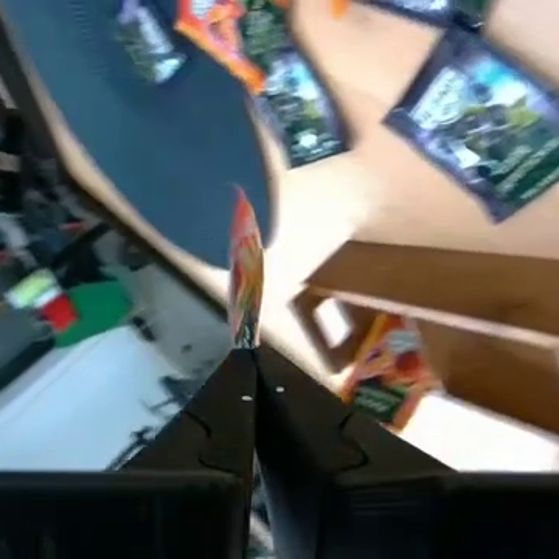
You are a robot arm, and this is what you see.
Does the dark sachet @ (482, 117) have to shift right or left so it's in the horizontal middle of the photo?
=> left
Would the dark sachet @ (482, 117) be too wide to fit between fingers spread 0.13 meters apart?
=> no
